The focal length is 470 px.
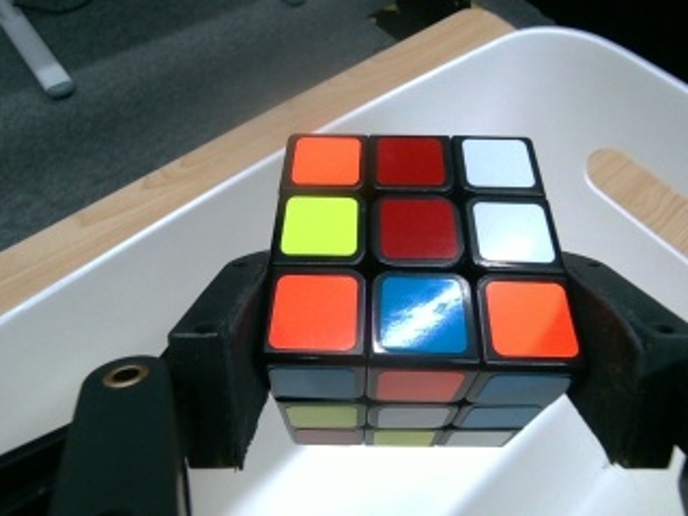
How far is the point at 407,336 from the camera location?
0.081 meters

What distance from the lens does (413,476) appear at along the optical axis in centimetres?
23.4

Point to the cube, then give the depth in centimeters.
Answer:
(422, 252), 9.0 centimeters

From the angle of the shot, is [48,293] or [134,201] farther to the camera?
[134,201]

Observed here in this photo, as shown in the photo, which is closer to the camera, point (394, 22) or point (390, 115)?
point (390, 115)

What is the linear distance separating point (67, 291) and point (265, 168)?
6.4 cm

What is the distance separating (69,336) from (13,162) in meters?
1.226

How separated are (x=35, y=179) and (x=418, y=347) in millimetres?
1253

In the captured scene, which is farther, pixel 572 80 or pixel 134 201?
pixel 134 201

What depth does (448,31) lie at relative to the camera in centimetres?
42.8

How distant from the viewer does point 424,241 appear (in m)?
0.091

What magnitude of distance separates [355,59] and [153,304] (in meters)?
1.352

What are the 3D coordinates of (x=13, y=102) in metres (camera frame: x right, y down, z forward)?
(-0.840, -0.398, 1.209)

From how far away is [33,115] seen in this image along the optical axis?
46.80 inches

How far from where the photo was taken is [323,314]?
83 mm

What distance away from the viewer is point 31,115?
1.189 meters

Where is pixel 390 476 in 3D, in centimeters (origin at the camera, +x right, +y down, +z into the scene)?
(2.4, 11.0, 23.3)

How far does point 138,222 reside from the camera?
308mm
